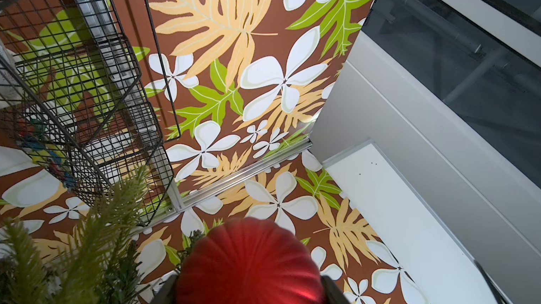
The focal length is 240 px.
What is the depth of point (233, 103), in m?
0.558
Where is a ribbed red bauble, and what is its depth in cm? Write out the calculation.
Position in the image: (249, 298)
Endpoints: (176, 294), (324, 294)
Size in the image = 324 - 176 = 148 px
Real size ≈ 4.7 cm
Depth = focal length · real size / size in the image = 240 · 4.7 / 148 = 7.6 cm
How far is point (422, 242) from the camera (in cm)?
83.5
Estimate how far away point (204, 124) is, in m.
0.563
